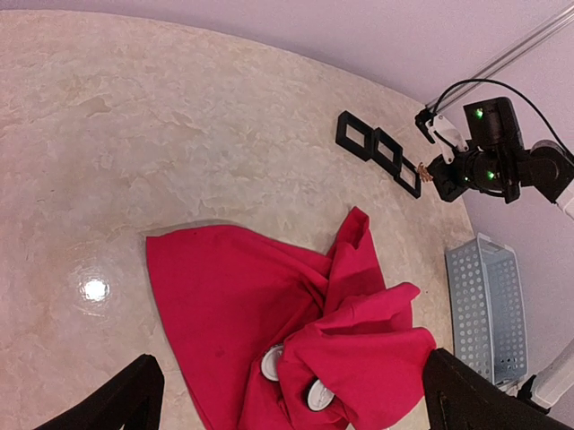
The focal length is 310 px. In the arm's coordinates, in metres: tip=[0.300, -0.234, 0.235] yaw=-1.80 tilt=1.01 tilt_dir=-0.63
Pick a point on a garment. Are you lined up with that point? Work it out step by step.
Garment: at (238, 293)
Spot straight below the gripper: (163, 357)
Gap right in the image ≈ 0.072 m
Gap up in the image ≈ 0.074 m
Image right, in the arm's axes = (cos(yaw), sin(yaw)) = (cos(-1.80), sin(-1.80)) = (-0.227, -0.974)
Image up, in the arm's axes = (-sin(yaw), cos(yaw)) = (0.974, -0.227)
Move = gap right × image right + gap up × image up = 0.072 × (-0.227, -0.974) + 0.074 × (0.974, -0.227) = (0.056, -0.087) m
Goal = tip + move = (0.300, -0.234) + (0.056, -0.087) = (0.356, -0.321) m
Length of the move = √(0.056² + (-0.087)²) = 0.103 m
Lined up (within 0.02 m)? 0.103 ≥ 0.02, so no
